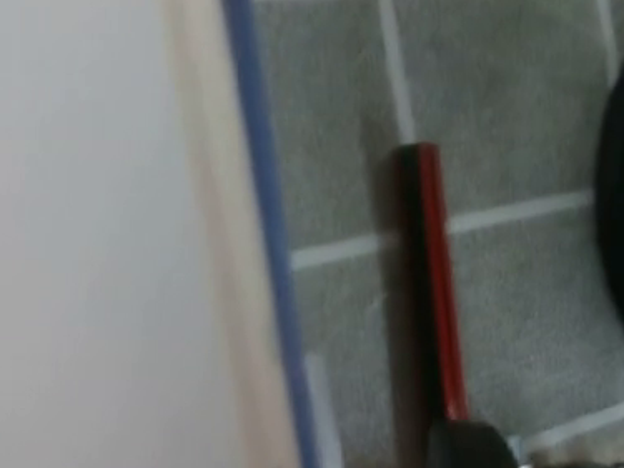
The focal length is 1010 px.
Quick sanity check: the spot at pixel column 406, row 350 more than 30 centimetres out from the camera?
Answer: No
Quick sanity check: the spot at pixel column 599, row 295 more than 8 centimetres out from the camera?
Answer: Yes
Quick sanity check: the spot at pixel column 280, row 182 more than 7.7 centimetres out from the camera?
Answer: Yes
